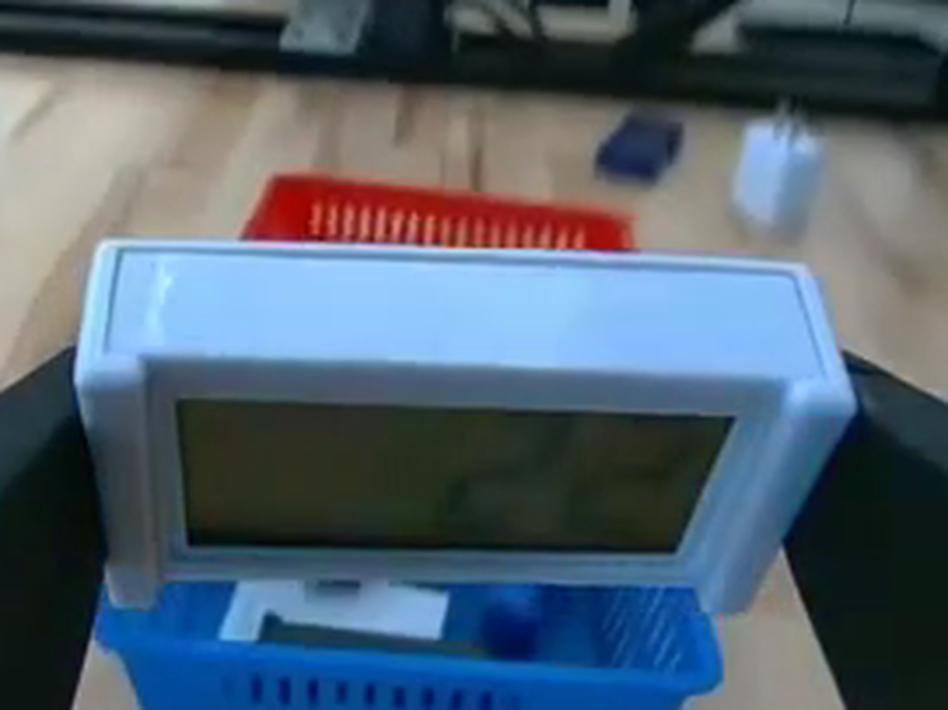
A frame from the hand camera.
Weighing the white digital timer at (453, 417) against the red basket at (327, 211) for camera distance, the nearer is the white digital timer.
